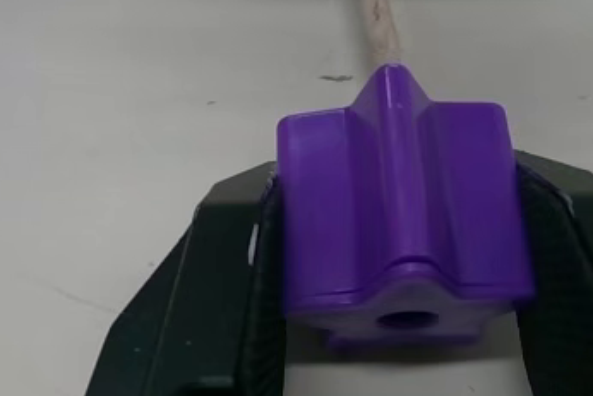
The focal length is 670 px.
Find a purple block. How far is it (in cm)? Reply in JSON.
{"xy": [403, 228], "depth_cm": 7.2}
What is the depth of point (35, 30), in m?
0.121
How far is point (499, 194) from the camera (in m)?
0.083
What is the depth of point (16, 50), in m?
0.118
